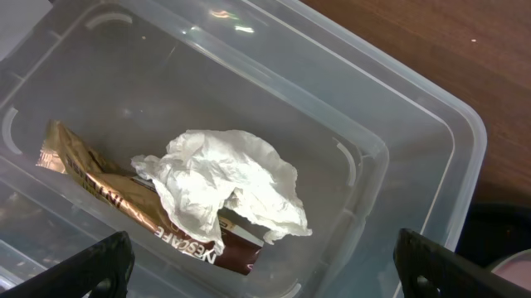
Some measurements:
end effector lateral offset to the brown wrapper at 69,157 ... 0.14 m left.
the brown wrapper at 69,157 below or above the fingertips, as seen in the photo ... Above.
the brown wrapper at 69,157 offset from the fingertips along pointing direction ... 0.09 m.
